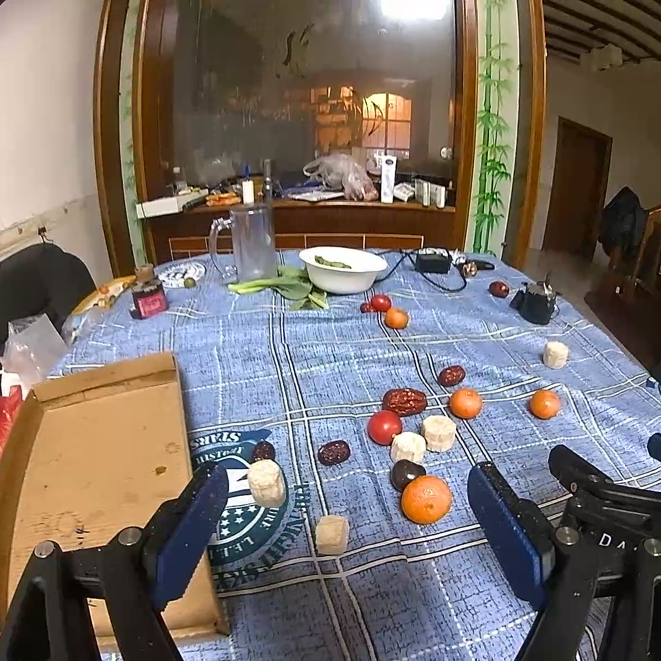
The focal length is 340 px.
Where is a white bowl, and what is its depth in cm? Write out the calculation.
Pixel: (354, 279)
Edge pixels: (307, 270), (382, 270)
Size in the image = 382 - 307 = 75 px
Actual size: about 12.2 cm
Distance from the camera = focal length * actual size / size in the image = 340 * 12.2 / 75 = 55.3 cm
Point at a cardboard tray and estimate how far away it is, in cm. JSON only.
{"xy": [94, 456], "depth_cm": 25.0}
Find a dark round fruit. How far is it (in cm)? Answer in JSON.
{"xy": [403, 471], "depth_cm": 25.0}
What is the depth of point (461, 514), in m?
0.236
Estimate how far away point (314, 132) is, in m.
1.016
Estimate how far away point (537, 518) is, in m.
0.076
